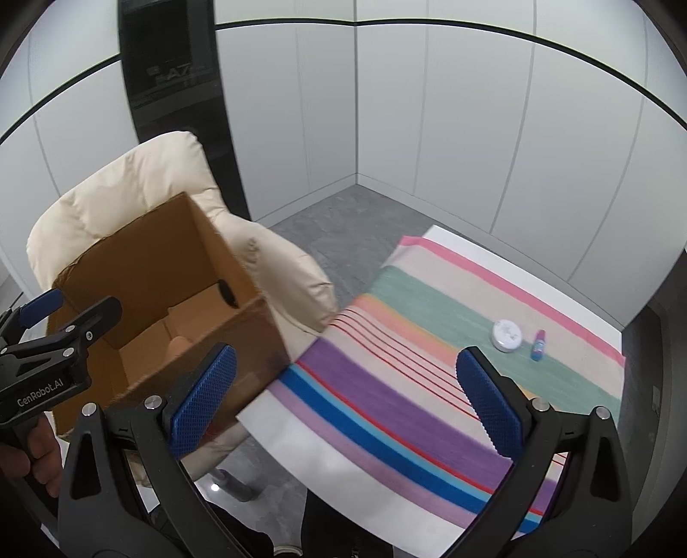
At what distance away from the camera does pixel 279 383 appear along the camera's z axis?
33.1cm

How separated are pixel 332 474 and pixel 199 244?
1.398 feet

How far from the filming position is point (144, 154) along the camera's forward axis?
0.432 metres

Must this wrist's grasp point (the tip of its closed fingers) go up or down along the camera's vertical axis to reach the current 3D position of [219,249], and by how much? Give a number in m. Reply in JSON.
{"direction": "up", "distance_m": 0.065}

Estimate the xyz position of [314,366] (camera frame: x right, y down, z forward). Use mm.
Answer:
(-41, 134, 349)

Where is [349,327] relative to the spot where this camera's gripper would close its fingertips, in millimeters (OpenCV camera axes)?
(7, 50, 263)

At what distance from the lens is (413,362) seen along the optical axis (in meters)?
0.351

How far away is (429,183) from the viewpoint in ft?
4.155

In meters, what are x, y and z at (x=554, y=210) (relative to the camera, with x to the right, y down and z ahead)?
(0.879, -0.250, 0.826)

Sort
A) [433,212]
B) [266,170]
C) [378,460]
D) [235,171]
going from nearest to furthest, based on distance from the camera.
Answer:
[378,460] → [235,171] → [266,170] → [433,212]

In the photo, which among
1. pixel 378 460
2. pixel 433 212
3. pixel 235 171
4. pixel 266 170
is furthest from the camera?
pixel 433 212

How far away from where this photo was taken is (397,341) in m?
0.376

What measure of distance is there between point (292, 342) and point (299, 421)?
6.27 inches

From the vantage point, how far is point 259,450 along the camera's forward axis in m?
0.615

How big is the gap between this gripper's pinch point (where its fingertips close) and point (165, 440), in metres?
0.096

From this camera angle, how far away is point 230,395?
0.908 feet

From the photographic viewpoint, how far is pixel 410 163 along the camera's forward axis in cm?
128.2

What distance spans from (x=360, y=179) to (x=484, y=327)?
1423mm

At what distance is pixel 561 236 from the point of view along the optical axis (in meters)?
0.846

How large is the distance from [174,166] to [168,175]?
0.082ft

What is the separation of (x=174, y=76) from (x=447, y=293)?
109.5 centimetres

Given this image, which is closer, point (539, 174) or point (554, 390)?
point (554, 390)

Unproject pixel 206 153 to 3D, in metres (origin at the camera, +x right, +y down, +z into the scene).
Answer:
(-0.559, -0.475, 0.895)

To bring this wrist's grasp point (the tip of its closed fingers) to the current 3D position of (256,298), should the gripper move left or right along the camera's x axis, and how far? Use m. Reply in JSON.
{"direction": "left", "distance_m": 0.079}

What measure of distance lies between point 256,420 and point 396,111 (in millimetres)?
1373

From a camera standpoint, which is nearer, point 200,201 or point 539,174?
point 200,201

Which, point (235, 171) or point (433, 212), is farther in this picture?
point (433, 212)
